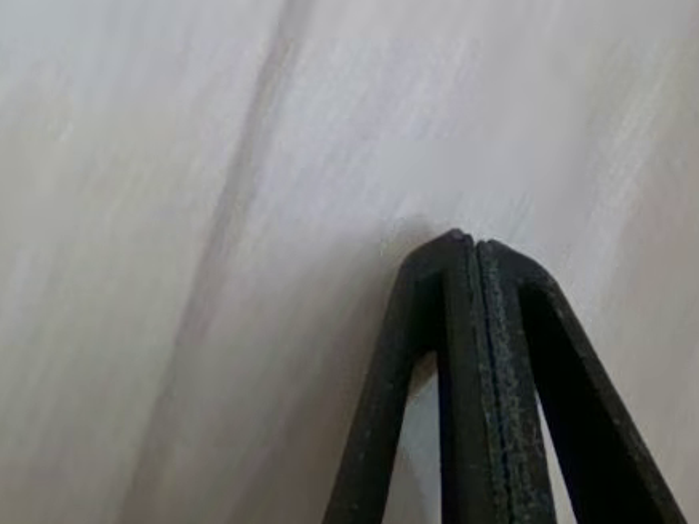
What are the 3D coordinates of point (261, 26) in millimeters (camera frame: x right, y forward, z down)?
(-11, 133, -30)

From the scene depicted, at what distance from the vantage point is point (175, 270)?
132mm

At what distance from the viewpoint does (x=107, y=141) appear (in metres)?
0.126

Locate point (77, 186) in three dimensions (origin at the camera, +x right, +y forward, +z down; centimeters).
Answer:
(-3.2, 12.5, -0.9)

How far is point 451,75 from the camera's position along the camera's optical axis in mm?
145

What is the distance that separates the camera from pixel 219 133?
13.3cm

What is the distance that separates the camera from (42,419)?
126mm

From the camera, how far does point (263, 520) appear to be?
0.140 m

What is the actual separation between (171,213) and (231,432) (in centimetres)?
3.0

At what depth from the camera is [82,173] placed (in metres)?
0.125

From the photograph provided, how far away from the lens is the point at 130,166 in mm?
128

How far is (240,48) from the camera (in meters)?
0.132

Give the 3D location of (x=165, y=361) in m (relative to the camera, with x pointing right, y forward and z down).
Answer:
(-0.023, 0.133, 0.013)

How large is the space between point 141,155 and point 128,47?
0.51 inches
